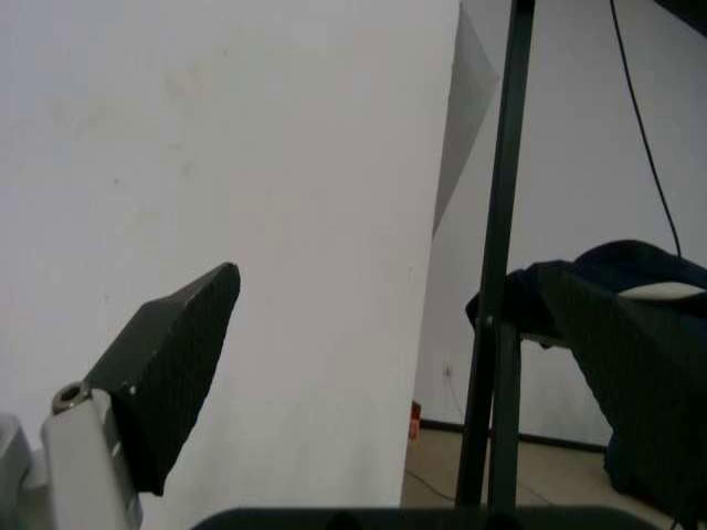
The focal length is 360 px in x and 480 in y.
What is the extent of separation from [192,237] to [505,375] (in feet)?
1.913

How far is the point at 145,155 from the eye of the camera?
0.224 metres

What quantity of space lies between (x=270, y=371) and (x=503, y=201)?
2.084 ft

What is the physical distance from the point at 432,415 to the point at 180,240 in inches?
92.12

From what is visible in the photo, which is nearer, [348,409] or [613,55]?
[348,409]

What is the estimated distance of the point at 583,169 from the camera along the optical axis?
7.389 ft

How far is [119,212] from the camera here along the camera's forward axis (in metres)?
0.219

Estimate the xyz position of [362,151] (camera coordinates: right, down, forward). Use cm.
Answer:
(1.0, -6.4, 26.7)

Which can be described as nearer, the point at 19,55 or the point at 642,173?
the point at 19,55

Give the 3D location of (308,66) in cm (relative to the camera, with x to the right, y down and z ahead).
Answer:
(-2.9, -10.7, 25.7)

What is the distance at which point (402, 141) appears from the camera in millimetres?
277

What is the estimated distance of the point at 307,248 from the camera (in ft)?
0.829

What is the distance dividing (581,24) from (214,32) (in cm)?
275.9

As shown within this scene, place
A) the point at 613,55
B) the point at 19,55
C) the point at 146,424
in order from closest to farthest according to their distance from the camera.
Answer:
1. the point at 146,424
2. the point at 19,55
3. the point at 613,55

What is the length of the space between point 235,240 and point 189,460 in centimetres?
11.0

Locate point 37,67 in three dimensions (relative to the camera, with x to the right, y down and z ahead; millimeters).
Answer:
(-183, -87, 208)

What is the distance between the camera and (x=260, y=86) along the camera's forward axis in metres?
0.246

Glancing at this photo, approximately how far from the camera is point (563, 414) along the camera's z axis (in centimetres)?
250.7

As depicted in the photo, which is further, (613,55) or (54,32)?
(613,55)

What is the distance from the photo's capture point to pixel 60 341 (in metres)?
0.207

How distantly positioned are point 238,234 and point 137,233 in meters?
0.060

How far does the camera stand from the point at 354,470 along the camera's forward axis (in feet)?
0.845

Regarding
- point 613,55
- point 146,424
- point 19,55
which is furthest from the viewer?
point 613,55
